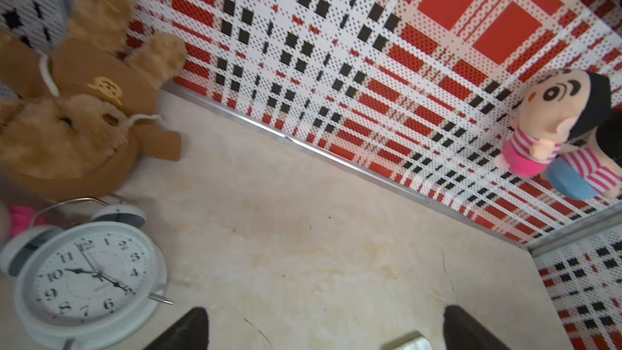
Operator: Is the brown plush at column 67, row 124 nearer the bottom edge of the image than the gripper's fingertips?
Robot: No
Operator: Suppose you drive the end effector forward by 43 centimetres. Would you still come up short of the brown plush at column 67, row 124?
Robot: No
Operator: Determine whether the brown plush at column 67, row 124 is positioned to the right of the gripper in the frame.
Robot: No
